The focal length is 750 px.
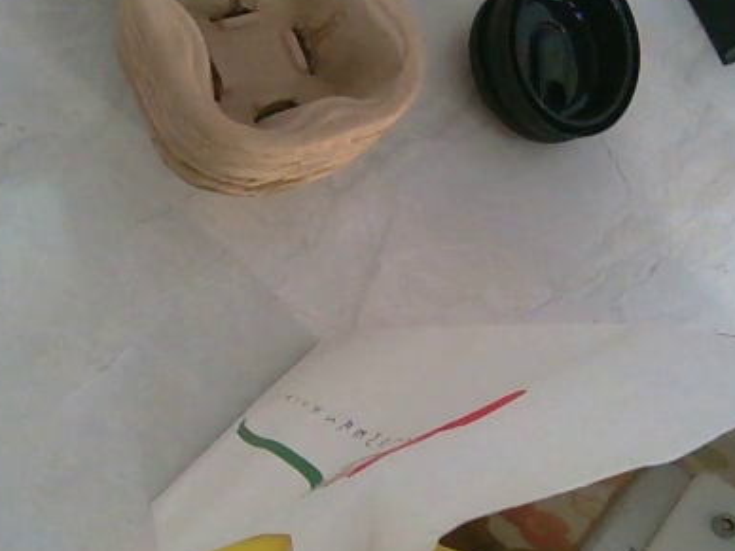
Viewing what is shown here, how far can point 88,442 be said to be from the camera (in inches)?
11.76

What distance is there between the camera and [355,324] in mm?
355

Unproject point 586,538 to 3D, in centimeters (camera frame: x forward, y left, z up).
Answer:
(18.0, -5.2, -6.3)

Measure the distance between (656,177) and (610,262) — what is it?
2.61 inches

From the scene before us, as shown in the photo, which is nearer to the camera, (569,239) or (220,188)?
(220,188)

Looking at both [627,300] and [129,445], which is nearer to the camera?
[129,445]

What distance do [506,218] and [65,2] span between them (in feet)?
0.791

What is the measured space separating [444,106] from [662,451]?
0.339 m

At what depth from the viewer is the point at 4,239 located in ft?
0.995

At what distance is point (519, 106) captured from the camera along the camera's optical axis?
1.237 feet

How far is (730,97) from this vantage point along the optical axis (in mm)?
484

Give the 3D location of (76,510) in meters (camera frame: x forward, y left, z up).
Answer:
(0.292, 0.118, -0.095)

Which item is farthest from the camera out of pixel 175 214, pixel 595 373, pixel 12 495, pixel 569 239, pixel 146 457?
pixel 569 239

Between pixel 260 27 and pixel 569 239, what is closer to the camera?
pixel 260 27

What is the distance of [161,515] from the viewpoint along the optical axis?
294 mm

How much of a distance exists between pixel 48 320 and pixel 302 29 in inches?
6.47

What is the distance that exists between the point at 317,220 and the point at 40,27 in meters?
0.153

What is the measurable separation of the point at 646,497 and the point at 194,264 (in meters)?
0.218

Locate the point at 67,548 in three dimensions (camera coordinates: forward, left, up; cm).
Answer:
(28.7, 12.0, -10.9)

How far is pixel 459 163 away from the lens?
0.396m

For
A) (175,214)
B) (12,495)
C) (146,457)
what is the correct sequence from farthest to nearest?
(175,214)
(146,457)
(12,495)

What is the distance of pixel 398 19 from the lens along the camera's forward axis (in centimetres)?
30.0

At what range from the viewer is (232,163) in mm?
272
